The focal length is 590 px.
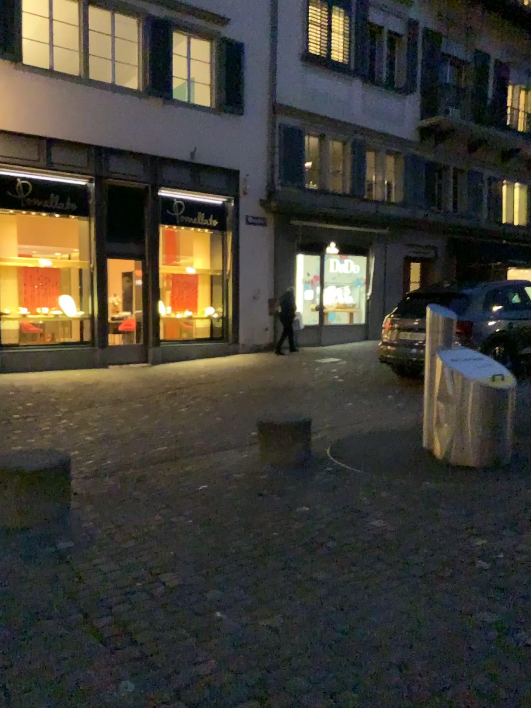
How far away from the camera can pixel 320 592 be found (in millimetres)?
2793

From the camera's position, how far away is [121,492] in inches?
174

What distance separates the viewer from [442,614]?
2551 mm

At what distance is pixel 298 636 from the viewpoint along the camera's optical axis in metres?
2.42

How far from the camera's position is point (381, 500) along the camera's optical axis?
13.3 ft

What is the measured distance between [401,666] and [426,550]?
1.08m

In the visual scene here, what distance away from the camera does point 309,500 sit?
4137mm

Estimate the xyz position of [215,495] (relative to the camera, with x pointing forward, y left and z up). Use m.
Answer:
(4.32, 0.36, -1.09)

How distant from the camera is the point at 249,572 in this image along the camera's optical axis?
303cm

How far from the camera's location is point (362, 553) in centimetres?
322

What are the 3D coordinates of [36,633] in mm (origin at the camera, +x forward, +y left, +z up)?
(2525, 978, -1229)

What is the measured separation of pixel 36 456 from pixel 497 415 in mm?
3573

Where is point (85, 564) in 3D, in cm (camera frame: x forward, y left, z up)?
(320, 97, -118)

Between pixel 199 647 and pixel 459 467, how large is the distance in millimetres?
2990

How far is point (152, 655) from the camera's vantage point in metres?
2.33
